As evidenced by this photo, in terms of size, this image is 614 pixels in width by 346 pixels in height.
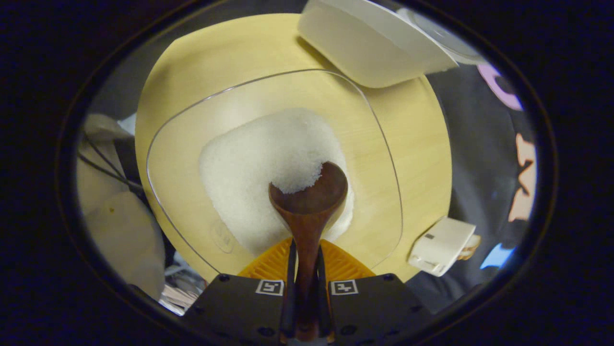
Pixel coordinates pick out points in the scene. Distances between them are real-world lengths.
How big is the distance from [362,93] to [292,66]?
5.10 inches

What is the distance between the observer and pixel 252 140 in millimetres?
166

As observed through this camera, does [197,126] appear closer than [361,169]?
Yes

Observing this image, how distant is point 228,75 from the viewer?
0.501 feet

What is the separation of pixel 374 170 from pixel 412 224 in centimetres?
23.1

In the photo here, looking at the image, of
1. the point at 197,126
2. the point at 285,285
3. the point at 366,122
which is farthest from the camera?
the point at 366,122

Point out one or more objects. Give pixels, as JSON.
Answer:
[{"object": "cream chopstick holder", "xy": [441, 245]}, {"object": "dark wooden spoon", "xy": [307, 202]}, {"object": "clear square dish", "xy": [369, 125]}, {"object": "white rice cooker", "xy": [364, 43]}, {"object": "round wooden table", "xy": [230, 53]}]

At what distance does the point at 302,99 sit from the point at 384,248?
15.12 inches

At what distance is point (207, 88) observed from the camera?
14.8cm

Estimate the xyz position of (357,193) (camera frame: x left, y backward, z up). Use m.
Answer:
(-0.082, -0.245, -0.032)

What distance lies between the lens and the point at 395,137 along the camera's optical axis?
0.256 m

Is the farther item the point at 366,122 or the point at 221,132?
the point at 366,122

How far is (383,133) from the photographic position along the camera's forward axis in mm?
245

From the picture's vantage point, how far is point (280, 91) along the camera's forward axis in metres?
0.182

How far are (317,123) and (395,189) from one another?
211mm

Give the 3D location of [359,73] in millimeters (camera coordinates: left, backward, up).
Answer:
(-74, -167, 170)

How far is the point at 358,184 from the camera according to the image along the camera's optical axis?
0.794 feet

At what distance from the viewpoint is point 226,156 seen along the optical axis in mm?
160
